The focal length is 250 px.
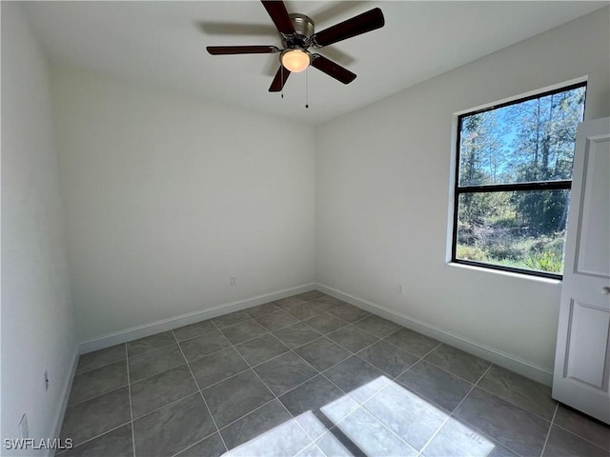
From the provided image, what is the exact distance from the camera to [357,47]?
2.02m

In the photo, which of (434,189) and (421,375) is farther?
(434,189)

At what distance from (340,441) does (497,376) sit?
1504 millimetres

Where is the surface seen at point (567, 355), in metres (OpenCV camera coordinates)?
(1.85, 0.90, 1.74)

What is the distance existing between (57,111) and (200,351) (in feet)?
8.54

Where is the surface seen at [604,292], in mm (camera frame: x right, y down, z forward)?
(1908, 410, 1566)

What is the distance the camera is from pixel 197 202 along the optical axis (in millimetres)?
3006

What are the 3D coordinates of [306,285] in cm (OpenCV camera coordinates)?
(2, 95, 414)

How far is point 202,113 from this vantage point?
2.97m

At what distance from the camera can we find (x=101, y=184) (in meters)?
2.45

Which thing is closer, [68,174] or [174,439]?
[174,439]

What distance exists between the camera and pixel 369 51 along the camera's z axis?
2.09 metres

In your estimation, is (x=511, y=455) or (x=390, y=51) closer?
(x=511, y=455)

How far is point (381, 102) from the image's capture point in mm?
2994

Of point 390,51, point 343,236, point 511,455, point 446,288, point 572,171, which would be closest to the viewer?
point 511,455

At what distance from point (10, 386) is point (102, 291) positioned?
1642mm

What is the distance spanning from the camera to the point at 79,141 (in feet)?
7.64

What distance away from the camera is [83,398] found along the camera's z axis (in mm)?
1876

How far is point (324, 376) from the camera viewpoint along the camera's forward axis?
2.10 m

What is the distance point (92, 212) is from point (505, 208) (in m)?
3.92

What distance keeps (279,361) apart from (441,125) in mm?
2820

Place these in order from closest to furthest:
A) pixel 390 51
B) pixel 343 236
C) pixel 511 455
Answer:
pixel 511 455 → pixel 390 51 → pixel 343 236

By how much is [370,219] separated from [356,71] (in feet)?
5.56
